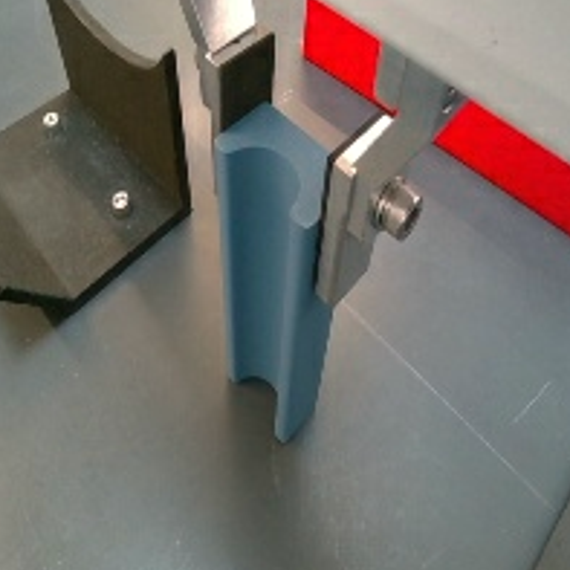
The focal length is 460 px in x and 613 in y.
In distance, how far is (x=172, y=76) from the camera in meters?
0.209

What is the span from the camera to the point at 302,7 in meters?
0.378

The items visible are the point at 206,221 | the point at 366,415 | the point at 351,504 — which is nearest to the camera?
the point at 351,504

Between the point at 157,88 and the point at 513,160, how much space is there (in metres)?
0.202

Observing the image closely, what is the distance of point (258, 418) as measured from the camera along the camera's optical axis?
20.3 cm

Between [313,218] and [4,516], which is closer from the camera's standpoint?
[313,218]

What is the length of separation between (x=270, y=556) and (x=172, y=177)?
0.155m

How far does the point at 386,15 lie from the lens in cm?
7.6

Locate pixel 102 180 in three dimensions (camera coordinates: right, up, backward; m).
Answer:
(-0.106, 0.045, -0.259)

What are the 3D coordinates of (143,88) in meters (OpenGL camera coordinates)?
(-0.071, 0.074, -0.226)

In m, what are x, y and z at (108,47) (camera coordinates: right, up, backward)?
(-0.092, 0.093, -0.234)

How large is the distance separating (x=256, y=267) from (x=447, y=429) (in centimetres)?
10.7

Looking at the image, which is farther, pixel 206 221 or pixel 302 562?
pixel 206 221

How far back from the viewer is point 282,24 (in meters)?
0.365

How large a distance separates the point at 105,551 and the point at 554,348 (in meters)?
0.220

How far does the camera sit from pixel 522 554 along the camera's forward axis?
0.598 feet

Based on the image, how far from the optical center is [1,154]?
26.5cm

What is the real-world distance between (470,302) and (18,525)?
0.226 meters

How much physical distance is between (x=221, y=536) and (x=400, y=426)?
8.7 centimetres

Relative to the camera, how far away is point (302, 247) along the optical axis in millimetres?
125

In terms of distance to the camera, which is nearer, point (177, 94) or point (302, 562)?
point (302, 562)

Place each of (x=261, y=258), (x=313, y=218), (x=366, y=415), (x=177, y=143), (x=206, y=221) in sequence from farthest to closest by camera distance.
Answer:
(x=206, y=221)
(x=177, y=143)
(x=366, y=415)
(x=261, y=258)
(x=313, y=218)

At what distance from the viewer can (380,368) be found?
21.9cm
